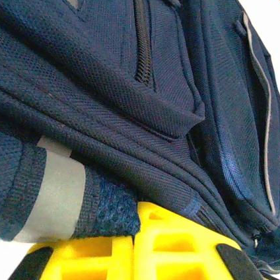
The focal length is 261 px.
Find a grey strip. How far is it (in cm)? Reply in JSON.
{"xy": [54, 197], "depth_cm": 5.8}
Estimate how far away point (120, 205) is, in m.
0.07
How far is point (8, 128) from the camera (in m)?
0.06
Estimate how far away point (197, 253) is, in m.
0.06
